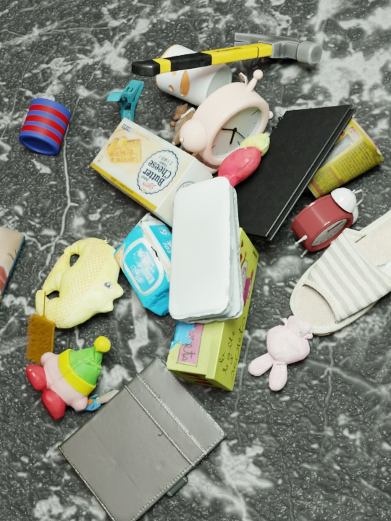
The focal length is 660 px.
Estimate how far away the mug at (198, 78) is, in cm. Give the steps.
Edge pixels: (163, 54), (230, 82)
True size: about 12.6 cm
Size in pixels = sqrt((230 - 163)^2 + (82 - 54)^2) = 73 px
Distance from the camera = focal length * true size / size in pixels = 660 * 12.6 / 73 = 113.9 cm
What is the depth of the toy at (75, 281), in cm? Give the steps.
Edge pixels: (79, 240), (79, 324)
True size: about 13.9 cm
Size in pixels = 324 - 240 = 84 px
Distance from the camera = focal length * true size / size in pixels = 660 * 13.9 / 84 = 109.2 cm
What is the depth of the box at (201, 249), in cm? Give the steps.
Edge pixels: (205, 180), (205, 323)
True size: about 19.8 cm
Size in pixels = 323 - 180 = 143 px
Distance from the camera = focal length * true size / size in pixels = 660 * 19.8 / 143 = 91.4 cm
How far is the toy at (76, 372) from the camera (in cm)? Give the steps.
Edge pixels: (25, 373), (110, 348)
True size: about 13.6 cm
Size in pixels = sqrt((110 - 25)^2 + (373 - 348)^2) = 89 px
Distance from the camera = focal length * true size / size in pixels = 660 * 13.6 / 89 = 100.9 cm
